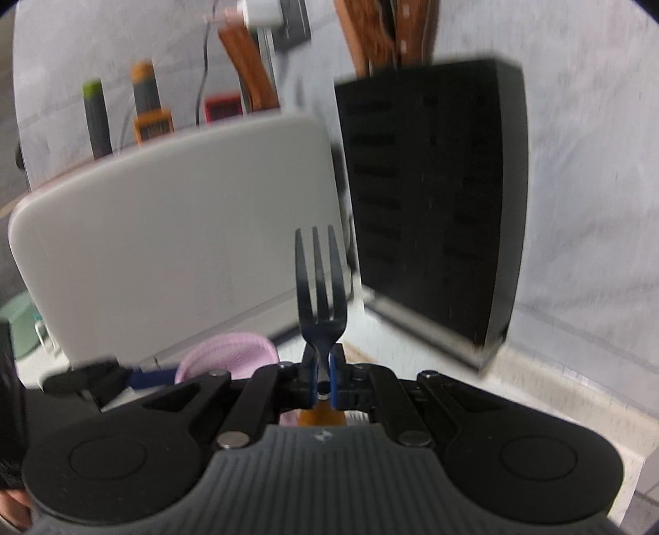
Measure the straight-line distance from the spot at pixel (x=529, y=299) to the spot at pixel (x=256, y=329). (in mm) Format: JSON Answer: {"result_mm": 302}
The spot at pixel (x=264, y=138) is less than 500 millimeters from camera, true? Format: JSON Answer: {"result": true}
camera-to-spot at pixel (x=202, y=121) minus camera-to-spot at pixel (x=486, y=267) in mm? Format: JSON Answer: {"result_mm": 171}
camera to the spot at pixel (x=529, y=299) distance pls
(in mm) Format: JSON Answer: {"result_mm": 232}
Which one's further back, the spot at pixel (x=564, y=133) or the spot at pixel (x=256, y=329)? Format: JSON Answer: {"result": "spot at pixel (x=256, y=329)"}
